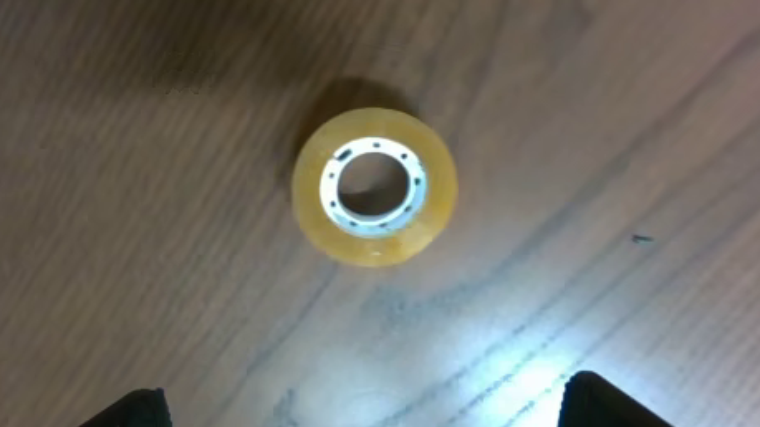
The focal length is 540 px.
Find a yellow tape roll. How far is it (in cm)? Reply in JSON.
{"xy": [370, 240], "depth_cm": 18.5}
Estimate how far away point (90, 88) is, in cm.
19.2
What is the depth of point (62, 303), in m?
0.21
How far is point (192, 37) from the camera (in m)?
0.19
